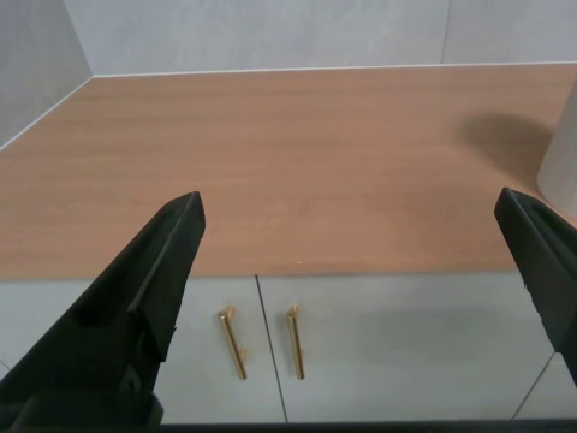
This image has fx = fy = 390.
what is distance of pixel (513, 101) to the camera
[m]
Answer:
0.696 m
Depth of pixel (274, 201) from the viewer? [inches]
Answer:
19.9 in
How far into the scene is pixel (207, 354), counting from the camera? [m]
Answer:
0.567 m
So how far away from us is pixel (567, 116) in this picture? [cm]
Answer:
41.1 cm
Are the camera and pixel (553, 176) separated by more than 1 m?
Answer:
No
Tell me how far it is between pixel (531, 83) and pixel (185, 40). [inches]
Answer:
29.1 in
